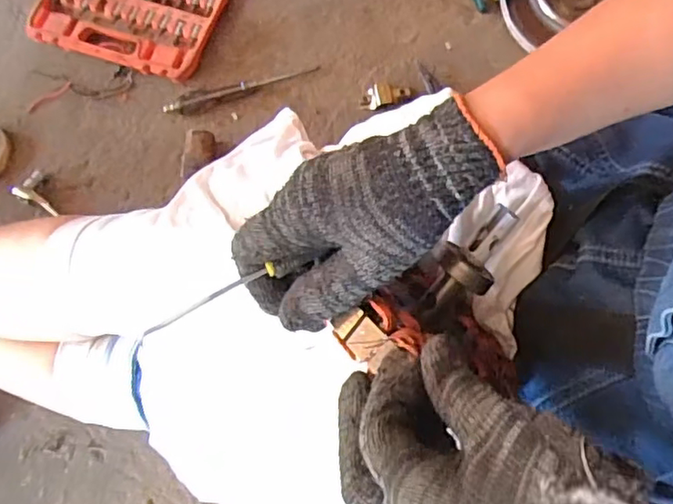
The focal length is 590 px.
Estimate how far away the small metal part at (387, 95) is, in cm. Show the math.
Edge pixels: (361, 103), (412, 90)
Physical size ≈ 7.3 cm
Size in pixels = √((412 − 361)² + (103 − 90)²) = 53 px
Depth = focal length × physical size / size in pixels = 590 × 7.3 / 53 = 81.3 cm
